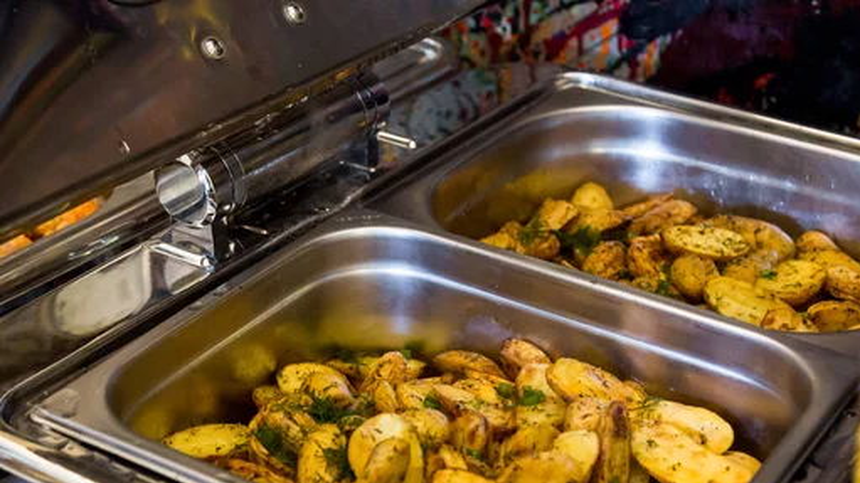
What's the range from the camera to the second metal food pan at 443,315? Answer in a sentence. The estimated depth of the second metal food pan at 443,315 from the camera is 0.886 metres.
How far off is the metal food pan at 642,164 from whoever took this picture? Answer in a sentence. Along the camera's viewing axis, the metal food pan at 642,164 is 1.051 metres out.
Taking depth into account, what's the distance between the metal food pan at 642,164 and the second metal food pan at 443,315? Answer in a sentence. Measured point to point, the metal food pan at 642,164 and the second metal food pan at 443,315 are 0.226 metres apart.
